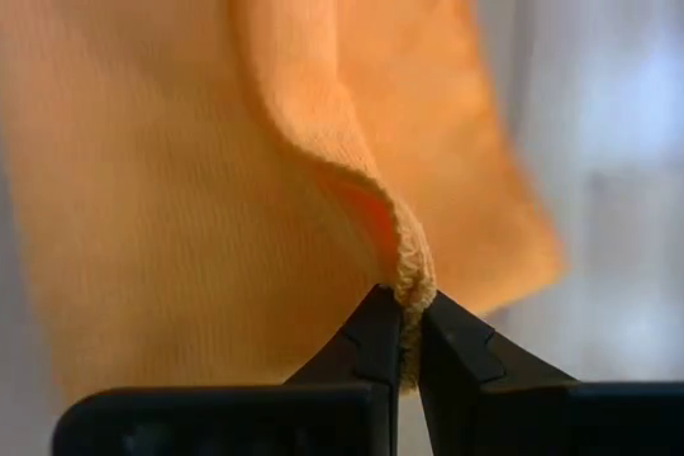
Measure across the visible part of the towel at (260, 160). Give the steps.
Physical size ≈ 16.6 cm
Endpoints: (17, 215), (495, 108)
Size in pixels = √((495 - 17)² + (215 - 108)²) = 490 px
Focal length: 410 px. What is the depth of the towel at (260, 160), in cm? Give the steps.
Depth = focal length · physical size / size in pixels = 410 · 16.6 / 490 = 13.9 cm
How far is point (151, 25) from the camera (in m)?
0.129
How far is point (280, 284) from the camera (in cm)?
13.3
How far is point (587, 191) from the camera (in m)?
0.184
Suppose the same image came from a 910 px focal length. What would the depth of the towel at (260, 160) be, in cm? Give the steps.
Depth = focal length · physical size / size in pixels = 910 · 16.6 / 490 = 30.8 cm
